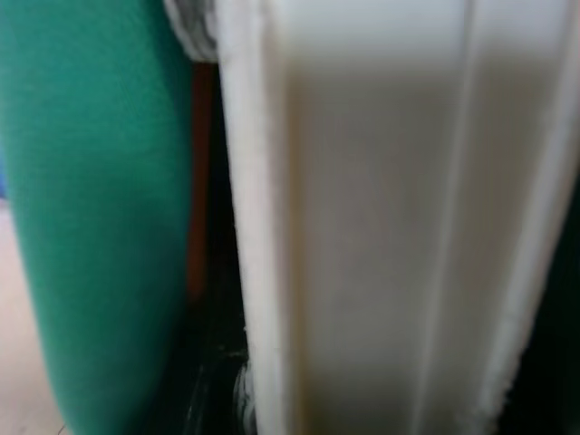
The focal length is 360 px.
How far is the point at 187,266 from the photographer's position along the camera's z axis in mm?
58

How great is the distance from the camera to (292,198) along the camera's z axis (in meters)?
0.052

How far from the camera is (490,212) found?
0.056 metres

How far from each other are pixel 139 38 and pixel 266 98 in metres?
0.019

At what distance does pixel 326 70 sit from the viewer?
0.048m

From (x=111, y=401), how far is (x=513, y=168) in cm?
7.5

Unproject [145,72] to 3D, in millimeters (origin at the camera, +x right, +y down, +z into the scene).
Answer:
(-20, -20, 50)

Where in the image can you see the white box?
[381,227]

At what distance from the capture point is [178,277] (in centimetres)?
5.7

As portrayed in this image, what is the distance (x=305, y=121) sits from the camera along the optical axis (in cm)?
4.9

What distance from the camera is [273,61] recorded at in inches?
1.85

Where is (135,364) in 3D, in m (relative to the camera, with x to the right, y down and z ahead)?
(-0.025, 0.024, 0.058)

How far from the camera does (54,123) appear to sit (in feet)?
0.159
